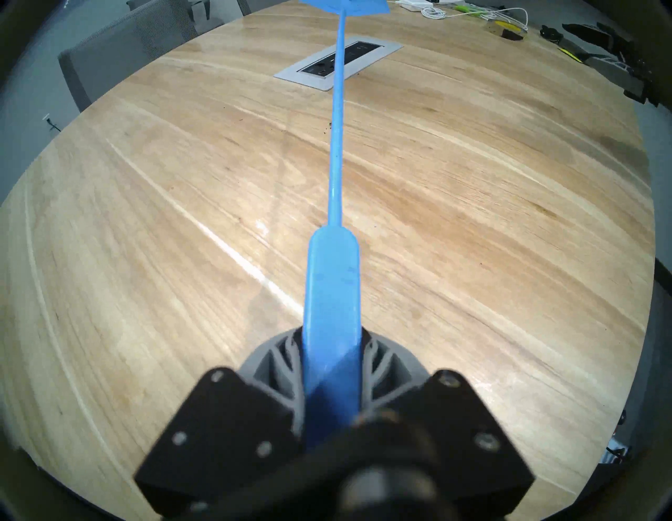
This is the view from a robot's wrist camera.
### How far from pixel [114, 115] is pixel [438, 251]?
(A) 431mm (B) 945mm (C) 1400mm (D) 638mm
D

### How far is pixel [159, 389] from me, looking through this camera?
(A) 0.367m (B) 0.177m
B

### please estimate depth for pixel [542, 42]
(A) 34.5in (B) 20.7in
B

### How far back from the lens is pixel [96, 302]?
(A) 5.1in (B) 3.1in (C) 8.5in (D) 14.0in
C

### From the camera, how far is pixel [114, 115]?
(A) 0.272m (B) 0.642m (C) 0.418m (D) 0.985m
C

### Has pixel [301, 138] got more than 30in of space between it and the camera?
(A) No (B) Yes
A

